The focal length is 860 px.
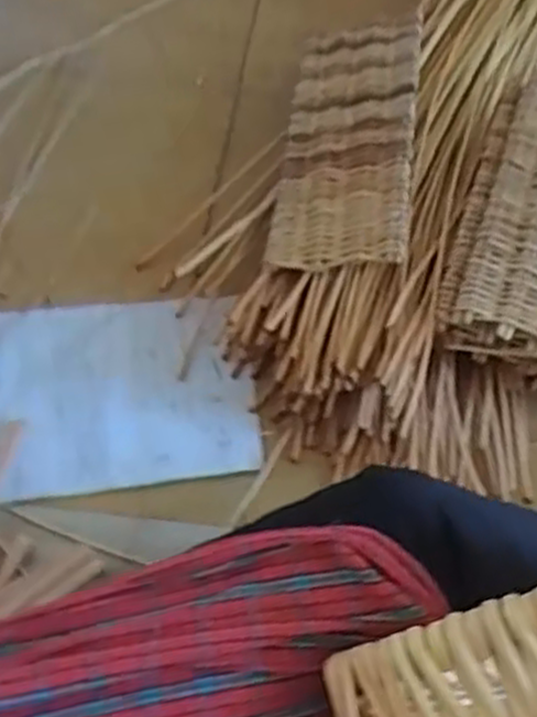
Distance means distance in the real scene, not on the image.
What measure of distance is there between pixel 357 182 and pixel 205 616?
1.942 feet

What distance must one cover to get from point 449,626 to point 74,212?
817mm

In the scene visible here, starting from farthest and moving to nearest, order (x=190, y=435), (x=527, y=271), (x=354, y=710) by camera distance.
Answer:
1. (x=190, y=435)
2. (x=527, y=271)
3. (x=354, y=710)

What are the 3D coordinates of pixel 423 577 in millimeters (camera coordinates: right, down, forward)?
(81, 115, 442)

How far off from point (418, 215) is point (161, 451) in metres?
0.37

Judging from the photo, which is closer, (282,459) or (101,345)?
(282,459)

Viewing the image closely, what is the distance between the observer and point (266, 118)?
3.747 ft

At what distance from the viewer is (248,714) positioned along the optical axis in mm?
423

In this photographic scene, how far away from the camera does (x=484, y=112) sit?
1024 mm

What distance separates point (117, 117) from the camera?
117.9 cm

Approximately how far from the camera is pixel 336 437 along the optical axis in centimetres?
86.6

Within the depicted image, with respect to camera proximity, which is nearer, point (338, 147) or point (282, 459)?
point (282, 459)

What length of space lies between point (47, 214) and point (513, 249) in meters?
0.56

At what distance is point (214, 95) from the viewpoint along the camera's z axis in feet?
3.78

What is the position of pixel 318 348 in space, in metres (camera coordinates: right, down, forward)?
(0.051, -0.009, 0.852)

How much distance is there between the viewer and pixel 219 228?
976 millimetres

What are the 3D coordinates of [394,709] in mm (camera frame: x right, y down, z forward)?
(59, 166, 396)

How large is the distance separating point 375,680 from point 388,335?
475 millimetres

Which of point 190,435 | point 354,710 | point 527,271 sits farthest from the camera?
point 190,435

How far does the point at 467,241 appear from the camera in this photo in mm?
867

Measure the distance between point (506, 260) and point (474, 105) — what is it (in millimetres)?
280

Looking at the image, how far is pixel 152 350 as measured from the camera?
96.4cm
